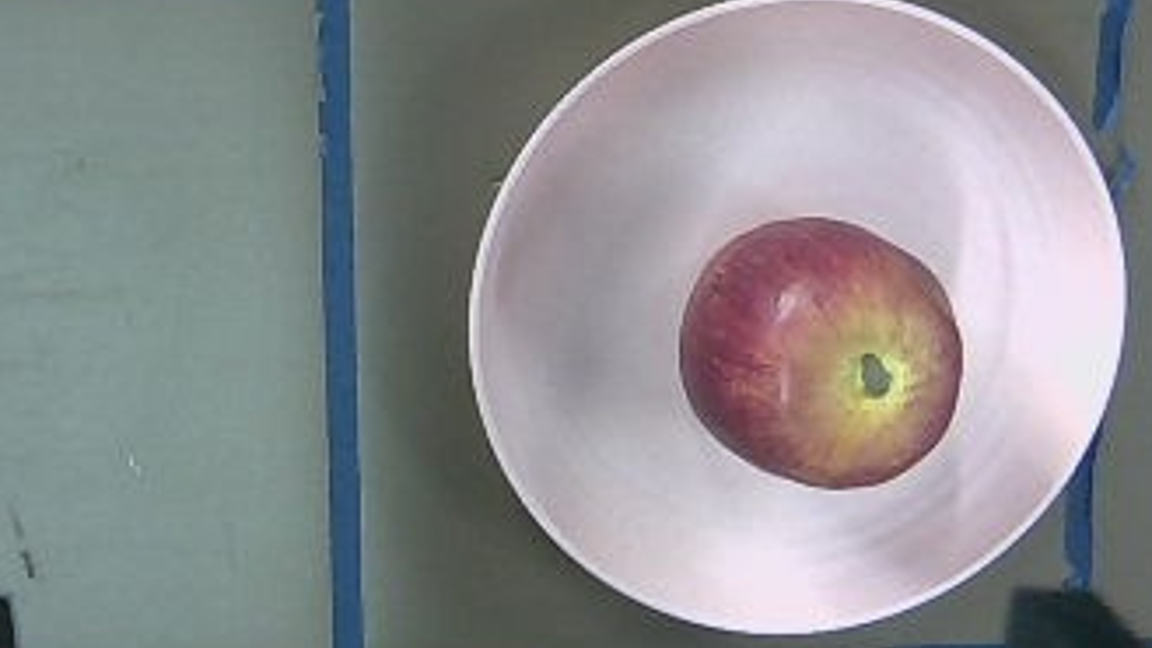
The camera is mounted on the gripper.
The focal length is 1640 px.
What's the actual width across the apple? Answer in a sentence.
Answer: To grasp the apple, the gripper must open about 7.6 cm.
